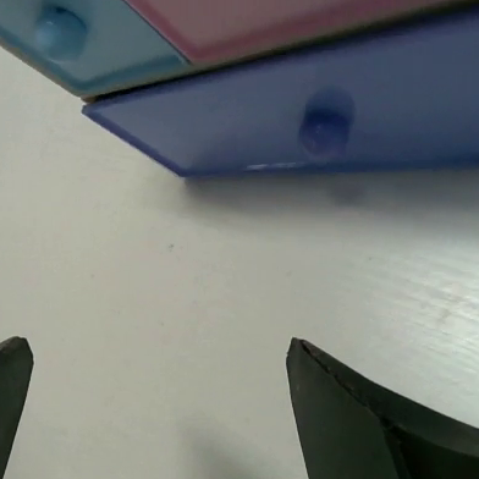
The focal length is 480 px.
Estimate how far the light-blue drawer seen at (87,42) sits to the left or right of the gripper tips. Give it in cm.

Left by 3.0 cm

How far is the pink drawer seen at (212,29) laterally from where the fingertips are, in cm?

Right by 1.7 cm

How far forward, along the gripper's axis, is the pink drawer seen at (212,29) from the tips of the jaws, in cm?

8.6 cm

